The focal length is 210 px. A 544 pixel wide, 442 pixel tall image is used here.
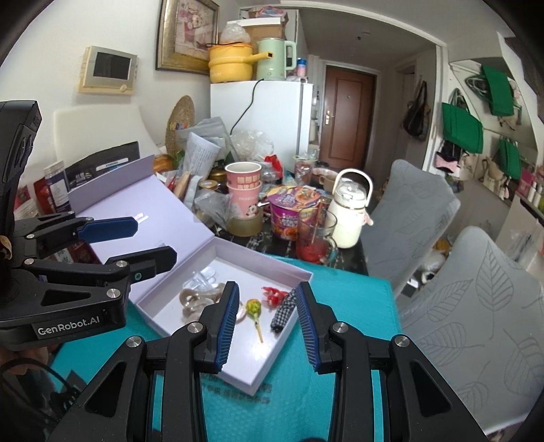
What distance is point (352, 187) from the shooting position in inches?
18.28

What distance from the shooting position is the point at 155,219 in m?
0.381

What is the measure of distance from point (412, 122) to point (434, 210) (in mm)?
1639

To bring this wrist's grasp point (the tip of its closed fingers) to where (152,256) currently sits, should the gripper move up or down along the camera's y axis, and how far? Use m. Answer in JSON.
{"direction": "up", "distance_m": 0.020}

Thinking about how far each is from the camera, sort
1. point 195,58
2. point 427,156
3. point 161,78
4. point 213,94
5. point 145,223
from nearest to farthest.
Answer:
point 145,223
point 161,78
point 195,58
point 213,94
point 427,156

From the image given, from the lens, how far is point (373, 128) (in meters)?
2.987

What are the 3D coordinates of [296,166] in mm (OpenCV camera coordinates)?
(114, -257, 785)

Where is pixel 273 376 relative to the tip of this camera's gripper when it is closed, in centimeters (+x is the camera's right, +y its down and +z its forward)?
(0.8, 17.6, 12.6)

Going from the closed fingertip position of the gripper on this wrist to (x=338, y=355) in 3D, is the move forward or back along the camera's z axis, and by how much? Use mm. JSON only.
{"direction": "back", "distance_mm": 64}

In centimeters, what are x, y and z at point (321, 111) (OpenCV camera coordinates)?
(95.6, -215.4, 320.0)

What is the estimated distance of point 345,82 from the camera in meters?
2.806

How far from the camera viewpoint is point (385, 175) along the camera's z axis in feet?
9.037

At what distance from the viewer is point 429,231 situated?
19.18 inches

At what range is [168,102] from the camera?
2.261 feet

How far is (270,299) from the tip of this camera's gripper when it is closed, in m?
0.236

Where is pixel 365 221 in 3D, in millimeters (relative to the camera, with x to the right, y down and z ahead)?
(244, -26, 480)

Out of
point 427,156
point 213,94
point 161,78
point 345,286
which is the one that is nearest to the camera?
point 345,286

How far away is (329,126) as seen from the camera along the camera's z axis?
3335mm

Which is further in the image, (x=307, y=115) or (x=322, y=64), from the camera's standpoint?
(x=322, y=64)

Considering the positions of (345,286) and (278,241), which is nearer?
(345,286)

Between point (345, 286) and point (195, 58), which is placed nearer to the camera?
point (345, 286)

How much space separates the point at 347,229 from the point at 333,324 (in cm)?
44.0

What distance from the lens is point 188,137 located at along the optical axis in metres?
0.596

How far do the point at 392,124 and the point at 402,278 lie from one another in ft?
9.357

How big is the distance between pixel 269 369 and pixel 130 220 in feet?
0.892

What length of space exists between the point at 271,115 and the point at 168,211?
2.407ft

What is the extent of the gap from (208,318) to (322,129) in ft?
12.987
